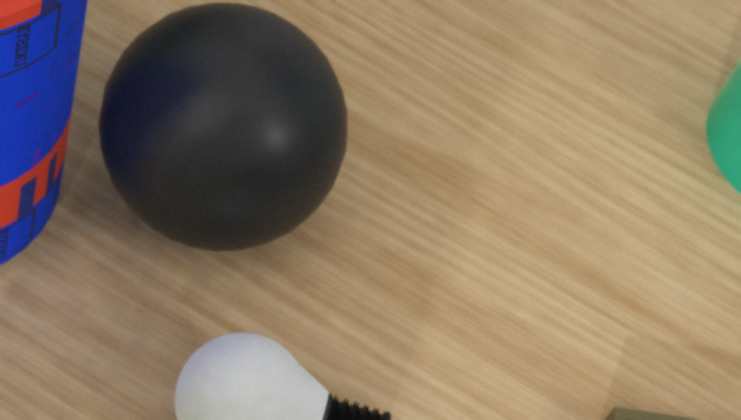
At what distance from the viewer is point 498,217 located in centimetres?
48.3

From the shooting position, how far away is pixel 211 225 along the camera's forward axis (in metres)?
0.415

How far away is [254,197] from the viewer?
40.9 cm

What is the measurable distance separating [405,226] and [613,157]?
0.078m

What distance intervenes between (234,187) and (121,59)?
0.160 feet

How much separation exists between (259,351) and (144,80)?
0.244 ft

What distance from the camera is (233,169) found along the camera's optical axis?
404 millimetres

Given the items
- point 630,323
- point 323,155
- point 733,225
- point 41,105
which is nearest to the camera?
point 41,105

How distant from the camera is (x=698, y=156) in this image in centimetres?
51.6

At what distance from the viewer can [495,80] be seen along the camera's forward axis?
513 mm

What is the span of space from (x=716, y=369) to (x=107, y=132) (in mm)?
189

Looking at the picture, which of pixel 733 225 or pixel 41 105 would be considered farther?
pixel 733 225

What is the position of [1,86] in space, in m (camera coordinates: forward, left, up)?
(0.360, 0.082, 0.028)

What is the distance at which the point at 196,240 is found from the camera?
42.2 cm

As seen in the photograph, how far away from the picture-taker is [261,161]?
1.330 ft

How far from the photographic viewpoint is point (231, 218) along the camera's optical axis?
41.2 centimetres

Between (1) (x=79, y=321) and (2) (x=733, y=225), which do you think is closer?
(1) (x=79, y=321)

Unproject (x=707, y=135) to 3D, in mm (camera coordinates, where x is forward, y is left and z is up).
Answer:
(521, -109, 24)

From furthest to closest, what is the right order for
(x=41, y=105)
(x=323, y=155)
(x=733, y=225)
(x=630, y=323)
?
(x=733, y=225), (x=630, y=323), (x=323, y=155), (x=41, y=105)

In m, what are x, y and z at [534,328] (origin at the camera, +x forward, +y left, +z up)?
(0.463, -0.047, -0.034)

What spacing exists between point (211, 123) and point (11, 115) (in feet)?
0.171

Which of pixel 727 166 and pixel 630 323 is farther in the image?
pixel 727 166

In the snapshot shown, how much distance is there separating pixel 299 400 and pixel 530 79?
0.535 feet
